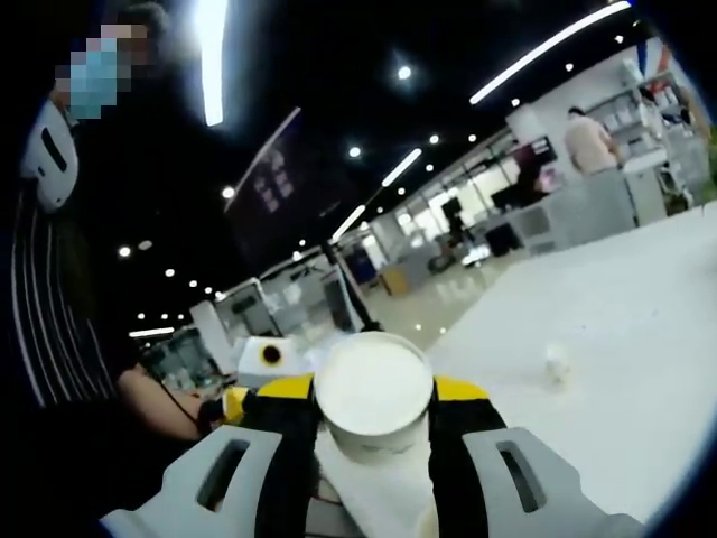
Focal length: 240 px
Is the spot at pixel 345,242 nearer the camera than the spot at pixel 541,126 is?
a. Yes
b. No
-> b
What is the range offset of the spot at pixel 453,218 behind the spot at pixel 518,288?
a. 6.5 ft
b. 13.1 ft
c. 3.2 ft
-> b
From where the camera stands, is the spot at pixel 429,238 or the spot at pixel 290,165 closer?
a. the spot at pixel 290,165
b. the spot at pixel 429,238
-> a
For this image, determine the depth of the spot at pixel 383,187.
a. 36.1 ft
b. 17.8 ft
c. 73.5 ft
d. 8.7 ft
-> b
